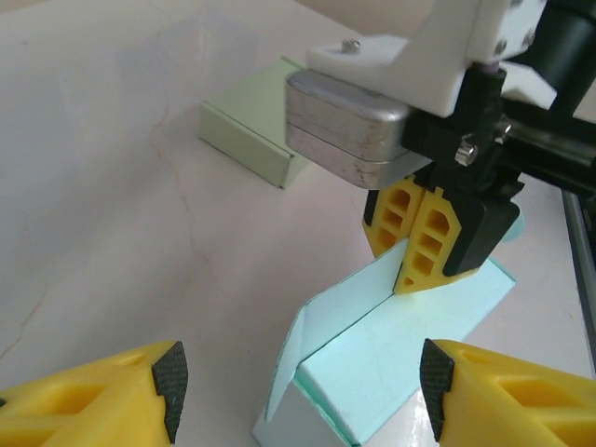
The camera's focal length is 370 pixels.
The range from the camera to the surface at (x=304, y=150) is 12 cm.
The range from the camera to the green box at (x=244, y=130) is 33 cm.
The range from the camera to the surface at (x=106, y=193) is 30 cm.
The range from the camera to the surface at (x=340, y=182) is 39 cm.
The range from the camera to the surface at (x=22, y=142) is 30 cm.
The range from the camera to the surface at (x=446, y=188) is 14 cm.
